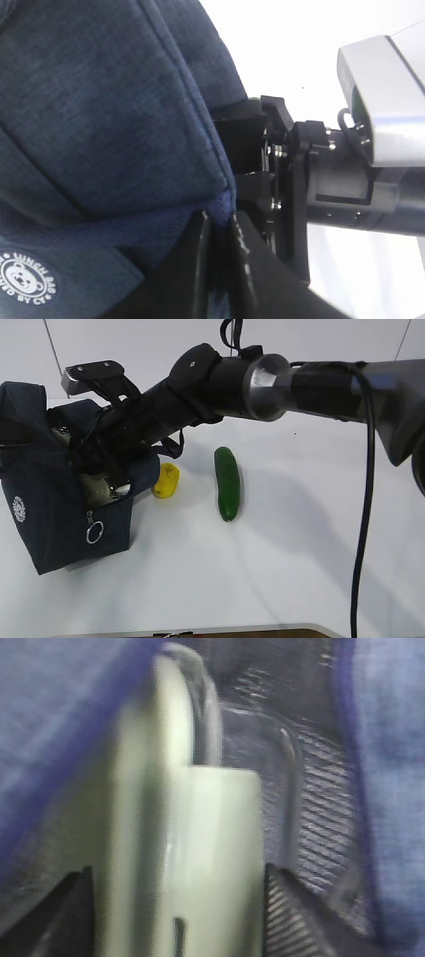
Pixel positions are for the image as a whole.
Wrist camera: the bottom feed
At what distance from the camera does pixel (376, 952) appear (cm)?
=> approximately 8.2 cm
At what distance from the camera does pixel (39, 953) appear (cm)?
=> approximately 7.7 cm
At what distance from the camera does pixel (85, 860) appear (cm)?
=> approximately 13.2 cm
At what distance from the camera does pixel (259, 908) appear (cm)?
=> approximately 11.4 cm
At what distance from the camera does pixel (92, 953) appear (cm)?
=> approximately 11.4 cm
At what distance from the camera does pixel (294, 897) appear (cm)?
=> approximately 10.0 cm
